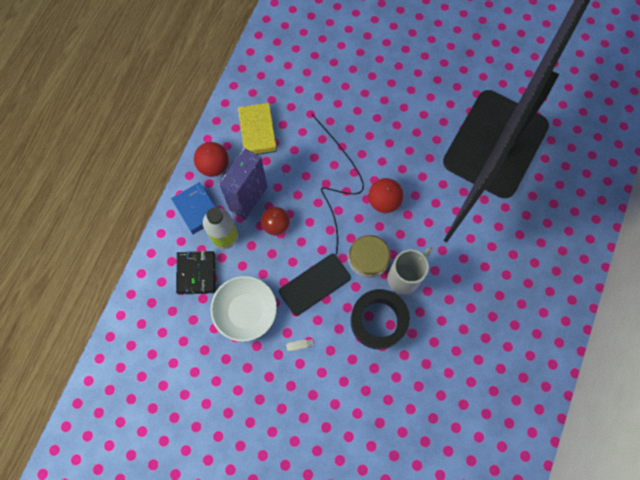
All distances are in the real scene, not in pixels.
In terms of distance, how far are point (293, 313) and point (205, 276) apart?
193 millimetres

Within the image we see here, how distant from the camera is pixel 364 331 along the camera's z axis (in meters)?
1.26

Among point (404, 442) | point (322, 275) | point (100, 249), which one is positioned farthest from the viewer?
point (100, 249)

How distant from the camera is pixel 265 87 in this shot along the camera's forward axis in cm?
145.4

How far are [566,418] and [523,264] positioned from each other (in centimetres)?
31.5

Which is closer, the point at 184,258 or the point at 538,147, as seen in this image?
the point at 184,258

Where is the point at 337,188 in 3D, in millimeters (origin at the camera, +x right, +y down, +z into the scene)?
(38, -111, 1389)

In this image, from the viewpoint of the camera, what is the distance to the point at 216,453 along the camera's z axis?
123.9cm

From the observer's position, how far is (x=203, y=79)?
7.278ft

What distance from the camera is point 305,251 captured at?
135.0cm

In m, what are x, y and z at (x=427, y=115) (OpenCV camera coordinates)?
(0.240, -0.277, 1.437)

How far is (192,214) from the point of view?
134.0 centimetres

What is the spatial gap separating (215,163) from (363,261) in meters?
0.37

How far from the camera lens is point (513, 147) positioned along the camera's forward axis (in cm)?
140.6

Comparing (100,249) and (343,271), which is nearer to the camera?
(343,271)

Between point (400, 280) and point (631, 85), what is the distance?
736 mm

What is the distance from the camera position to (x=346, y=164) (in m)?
1.40
